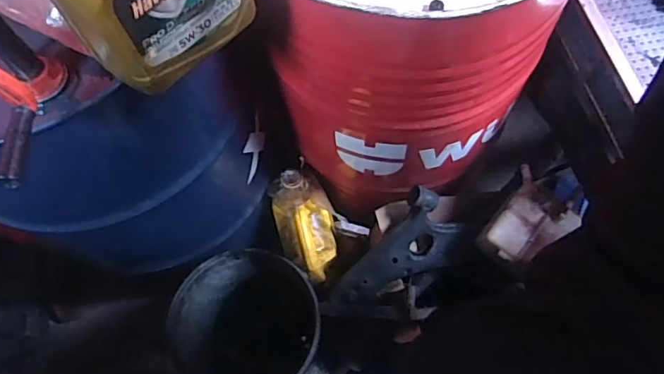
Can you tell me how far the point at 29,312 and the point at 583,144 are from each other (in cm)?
143.0

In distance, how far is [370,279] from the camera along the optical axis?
1.140m

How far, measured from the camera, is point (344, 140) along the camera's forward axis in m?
0.996

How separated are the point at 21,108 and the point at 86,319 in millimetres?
986

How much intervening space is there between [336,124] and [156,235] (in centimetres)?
46.4

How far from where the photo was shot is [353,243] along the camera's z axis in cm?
122.3

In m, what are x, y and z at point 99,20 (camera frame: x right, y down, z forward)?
(-0.210, -0.150, 0.466)

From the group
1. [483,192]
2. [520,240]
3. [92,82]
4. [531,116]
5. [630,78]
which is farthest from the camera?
[531,116]

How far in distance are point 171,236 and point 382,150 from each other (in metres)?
0.491

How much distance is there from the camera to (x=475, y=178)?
1339mm

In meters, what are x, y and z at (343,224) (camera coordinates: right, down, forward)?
(0.028, 0.089, 1.203)

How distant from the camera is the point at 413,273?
1.128 metres

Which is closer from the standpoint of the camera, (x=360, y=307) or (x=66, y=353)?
(x=360, y=307)

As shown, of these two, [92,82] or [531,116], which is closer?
[92,82]

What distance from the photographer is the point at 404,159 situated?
3.303 feet

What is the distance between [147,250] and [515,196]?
2.556 ft

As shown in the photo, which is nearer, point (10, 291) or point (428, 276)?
point (428, 276)

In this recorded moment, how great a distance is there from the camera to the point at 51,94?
622mm

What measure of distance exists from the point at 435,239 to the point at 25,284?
1.106 meters

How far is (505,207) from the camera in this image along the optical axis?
3.405 feet

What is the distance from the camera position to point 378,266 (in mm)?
1122

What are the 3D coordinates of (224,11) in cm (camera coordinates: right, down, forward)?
(-12.3, -20.1, 58.4)

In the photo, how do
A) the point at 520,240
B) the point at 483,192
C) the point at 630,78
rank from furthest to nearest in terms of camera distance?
the point at 483,192 → the point at 520,240 → the point at 630,78
